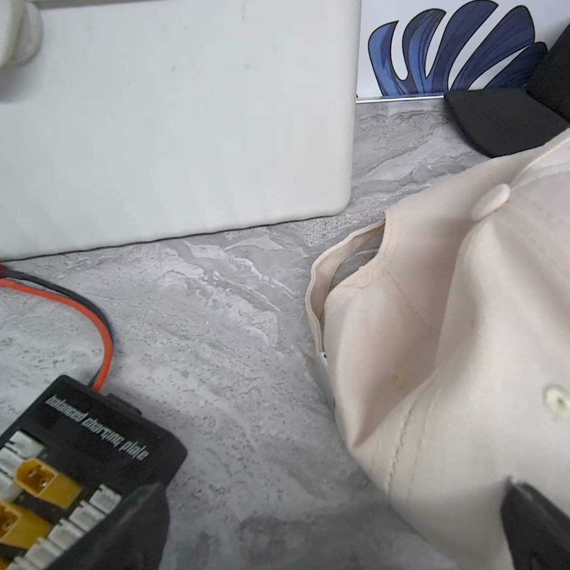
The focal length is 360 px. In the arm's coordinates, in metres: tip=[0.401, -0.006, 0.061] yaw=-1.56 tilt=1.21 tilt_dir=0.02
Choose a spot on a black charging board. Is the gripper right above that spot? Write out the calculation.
Black charging board: pixel (11, 502)
Going straight down, the gripper lands at: (340, 551)
Offset right in the image ≈ -0.120 m
Offset up in the image ≈ 0.012 m
Image right, in the arm's axes = (cos(yaw), sin(yaw)) = (cos(-1.56), sin(-1.56)) = (0.011, -1.000)
Image up, in the arm's axes = (-sin(yaw), cos(yaw)) = (1.000, 0.011)
Move = offset right × image right + offset up × image up = -0.120 × (0.011, -1.000) + 0.012 × (1.000, 0.011) = (0.011, 0.120) m
New position = tip + move = (0.401, -0.006) + (0.011, 0.120) = (0.412, 0.114) m
Length of the move = √(0.011² + 0.120²) = 0.121 m
Lined up (within 0.02 m)? 0.121 ≥ 0.02, so no
